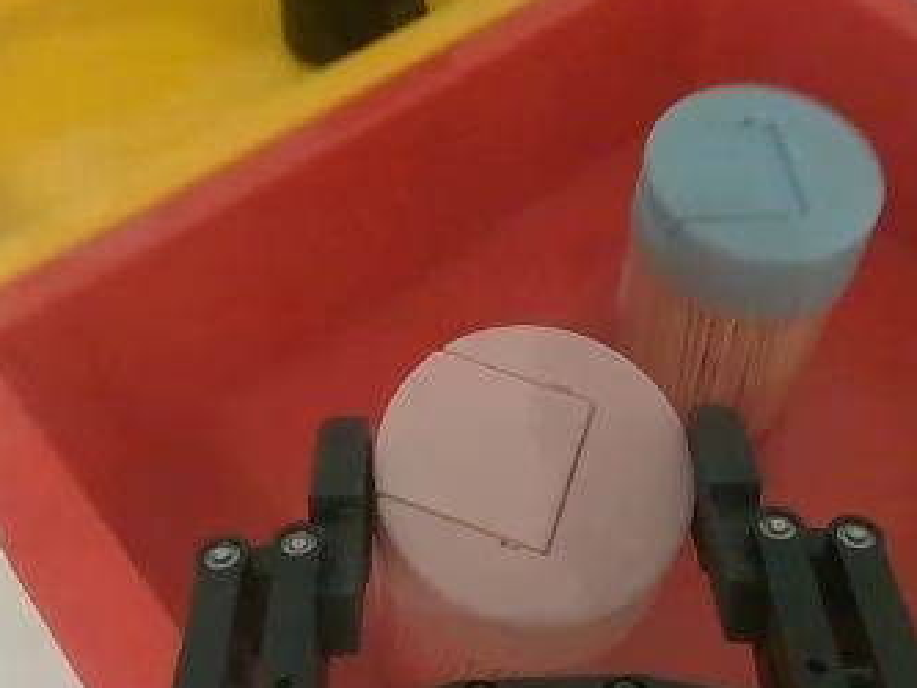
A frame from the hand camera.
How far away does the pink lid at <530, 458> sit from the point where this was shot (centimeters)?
17.5 cm
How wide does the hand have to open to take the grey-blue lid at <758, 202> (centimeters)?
4.6 cm
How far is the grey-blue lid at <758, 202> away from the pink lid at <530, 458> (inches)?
3.0 in
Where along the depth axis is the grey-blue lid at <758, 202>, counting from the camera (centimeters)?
21.9 cm
